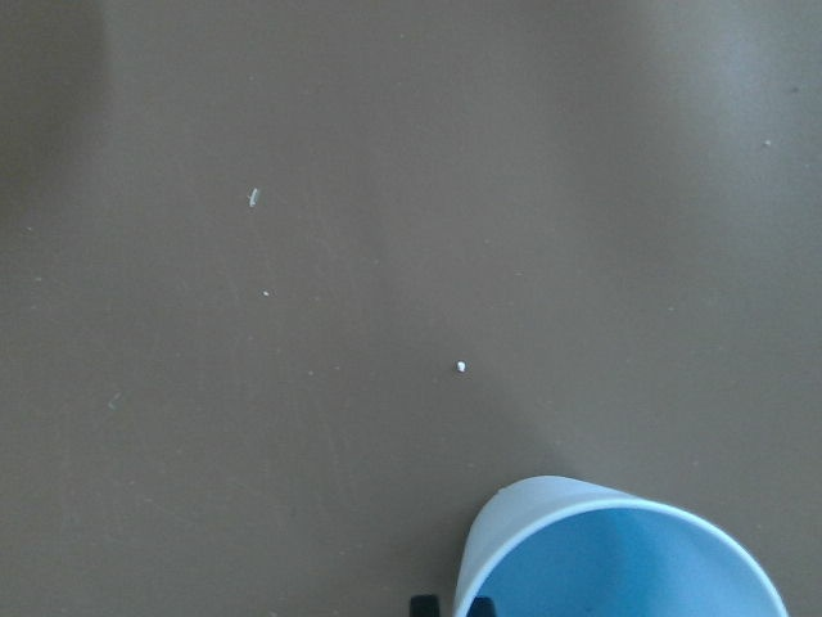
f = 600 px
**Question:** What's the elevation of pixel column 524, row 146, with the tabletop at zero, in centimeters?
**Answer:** Its height is 0.0 cm.

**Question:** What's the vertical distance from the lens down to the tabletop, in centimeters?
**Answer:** It's 21.9 cm up.

